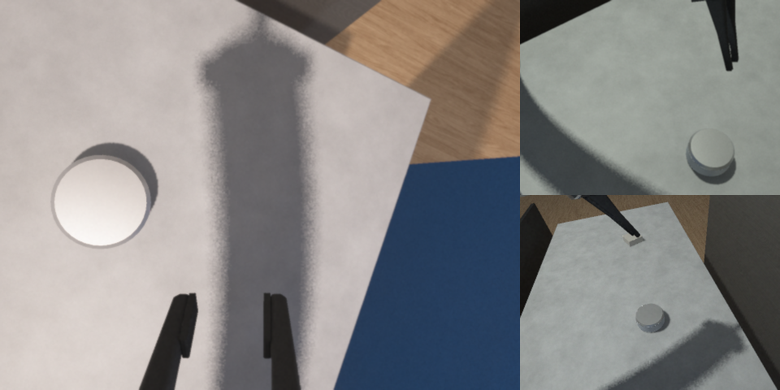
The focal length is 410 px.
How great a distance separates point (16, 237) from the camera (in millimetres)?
381

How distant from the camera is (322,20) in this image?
0.933 m

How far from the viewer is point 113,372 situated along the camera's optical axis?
40.7 cm

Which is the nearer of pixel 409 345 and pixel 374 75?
pixel 374 75

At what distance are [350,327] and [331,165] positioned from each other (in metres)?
0.188

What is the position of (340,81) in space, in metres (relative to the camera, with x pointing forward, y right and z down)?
(0.463, 0.091, -0.129)

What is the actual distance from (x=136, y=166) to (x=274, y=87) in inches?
6.58

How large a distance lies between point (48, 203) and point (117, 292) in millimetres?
107

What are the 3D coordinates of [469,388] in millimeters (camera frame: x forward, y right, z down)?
(544, 278, 256)

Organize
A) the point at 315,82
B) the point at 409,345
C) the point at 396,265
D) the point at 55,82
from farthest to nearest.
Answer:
the point at 396,265
the point at 409,345
the point at 315,82
the point at 55,82

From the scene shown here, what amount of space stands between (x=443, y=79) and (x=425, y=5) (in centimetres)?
24.7

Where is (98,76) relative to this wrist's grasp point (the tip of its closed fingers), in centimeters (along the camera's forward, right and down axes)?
(28.9, -14.8, -14.2)

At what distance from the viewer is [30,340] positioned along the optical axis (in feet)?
1.268

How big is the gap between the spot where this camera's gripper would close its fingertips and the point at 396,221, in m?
0.773

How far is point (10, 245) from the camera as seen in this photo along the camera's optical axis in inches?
14.96

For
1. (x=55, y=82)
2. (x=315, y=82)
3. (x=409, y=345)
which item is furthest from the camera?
(x=409, y=345)

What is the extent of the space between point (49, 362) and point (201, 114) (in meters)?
0.282

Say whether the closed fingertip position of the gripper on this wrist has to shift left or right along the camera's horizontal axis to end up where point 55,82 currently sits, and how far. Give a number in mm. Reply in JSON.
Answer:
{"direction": "left", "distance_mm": 185}

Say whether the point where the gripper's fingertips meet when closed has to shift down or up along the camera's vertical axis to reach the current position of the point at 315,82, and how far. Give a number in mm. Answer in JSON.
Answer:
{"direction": "up", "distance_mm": 152}

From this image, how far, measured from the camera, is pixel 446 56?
1.370 meters

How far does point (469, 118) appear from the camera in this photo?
4.596ft

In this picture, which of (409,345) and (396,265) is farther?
(396,265)

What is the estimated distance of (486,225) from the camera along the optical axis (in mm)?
614

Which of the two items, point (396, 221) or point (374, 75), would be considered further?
point (396, 221)

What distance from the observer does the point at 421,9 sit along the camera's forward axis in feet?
4.396

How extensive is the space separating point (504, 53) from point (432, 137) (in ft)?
1.376

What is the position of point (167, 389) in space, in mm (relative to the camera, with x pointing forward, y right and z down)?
(83, -19, 39)
